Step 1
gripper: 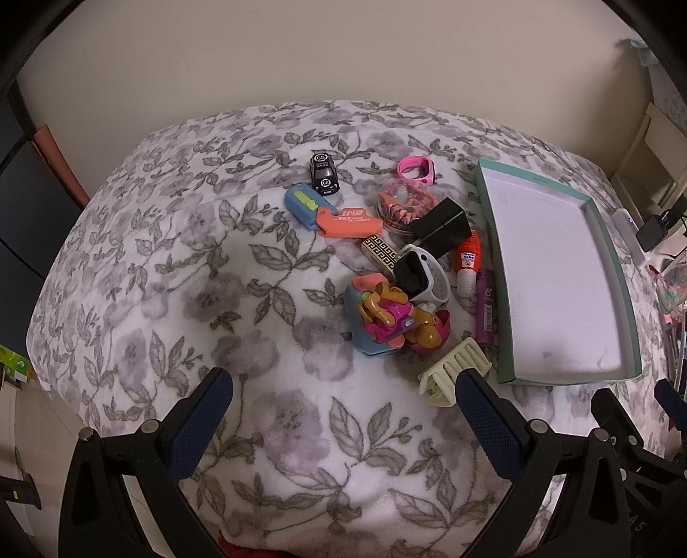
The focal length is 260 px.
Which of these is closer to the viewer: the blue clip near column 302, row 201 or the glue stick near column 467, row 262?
glue stick
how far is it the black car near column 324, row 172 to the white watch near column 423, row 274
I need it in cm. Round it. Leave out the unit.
19
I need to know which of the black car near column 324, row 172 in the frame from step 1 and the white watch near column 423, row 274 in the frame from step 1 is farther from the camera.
black car
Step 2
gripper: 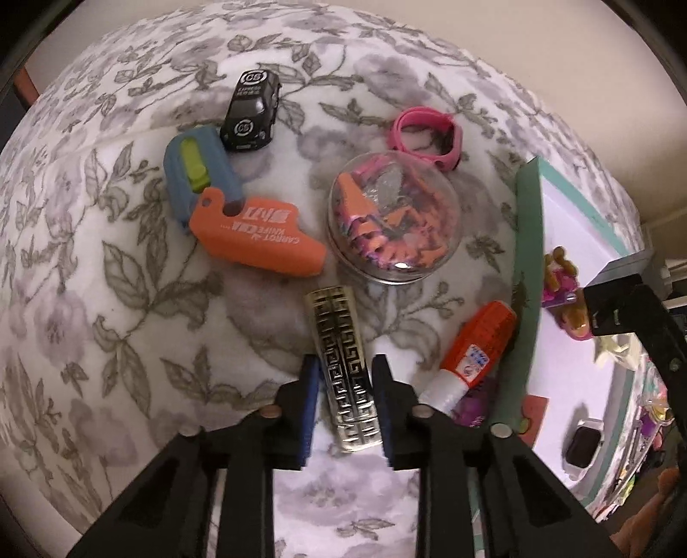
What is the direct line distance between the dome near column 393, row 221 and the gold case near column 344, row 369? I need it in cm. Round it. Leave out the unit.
7
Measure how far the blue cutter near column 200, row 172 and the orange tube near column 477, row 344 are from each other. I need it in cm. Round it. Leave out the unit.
18
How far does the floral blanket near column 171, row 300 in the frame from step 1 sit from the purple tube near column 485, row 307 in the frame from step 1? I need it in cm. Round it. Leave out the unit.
34
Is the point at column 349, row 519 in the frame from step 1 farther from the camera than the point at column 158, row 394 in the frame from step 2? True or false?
true
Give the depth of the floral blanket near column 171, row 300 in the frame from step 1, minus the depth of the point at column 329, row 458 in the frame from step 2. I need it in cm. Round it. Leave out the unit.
14
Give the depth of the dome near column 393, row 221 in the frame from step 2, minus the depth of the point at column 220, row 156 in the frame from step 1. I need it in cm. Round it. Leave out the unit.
-27
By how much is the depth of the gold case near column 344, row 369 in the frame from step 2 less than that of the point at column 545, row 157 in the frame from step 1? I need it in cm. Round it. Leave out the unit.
24
